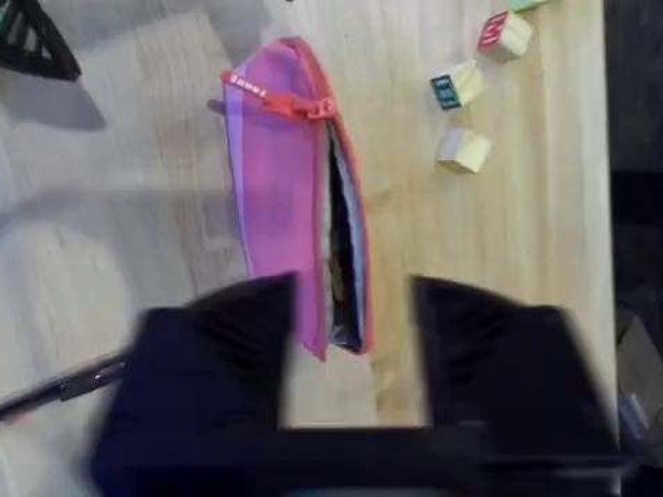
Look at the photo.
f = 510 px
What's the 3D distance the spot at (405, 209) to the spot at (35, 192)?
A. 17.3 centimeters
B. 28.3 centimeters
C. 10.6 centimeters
B. 28.3 centimeters
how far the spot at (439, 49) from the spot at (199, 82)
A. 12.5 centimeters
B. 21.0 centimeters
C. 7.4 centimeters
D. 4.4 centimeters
B. 21.0 centimeters
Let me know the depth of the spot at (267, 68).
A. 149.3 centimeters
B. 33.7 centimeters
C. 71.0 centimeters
B. 33.7 centimeters
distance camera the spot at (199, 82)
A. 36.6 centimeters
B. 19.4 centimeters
A. 36.6 centimeters
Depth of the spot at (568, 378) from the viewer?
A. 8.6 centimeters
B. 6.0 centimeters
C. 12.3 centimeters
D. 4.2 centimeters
C. 12.3 centimeters
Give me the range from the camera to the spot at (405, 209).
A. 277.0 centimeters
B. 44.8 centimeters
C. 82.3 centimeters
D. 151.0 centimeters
B. 44.8 centimeters
